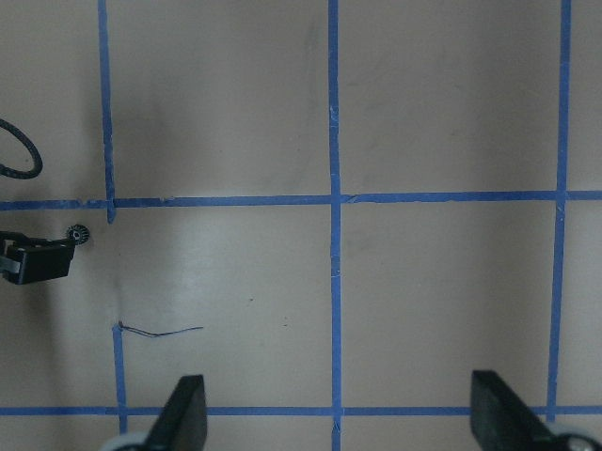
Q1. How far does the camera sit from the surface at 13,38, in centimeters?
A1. Roughly 46.6 cm.

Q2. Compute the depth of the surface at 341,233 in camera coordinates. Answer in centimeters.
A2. Roughly 47.5 cm.

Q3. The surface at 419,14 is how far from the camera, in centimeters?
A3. Roughly 45.0 cm.

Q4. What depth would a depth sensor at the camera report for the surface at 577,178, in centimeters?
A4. Roughly 46.0 cm.

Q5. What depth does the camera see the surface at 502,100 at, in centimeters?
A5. Roughly 45.5 cm.

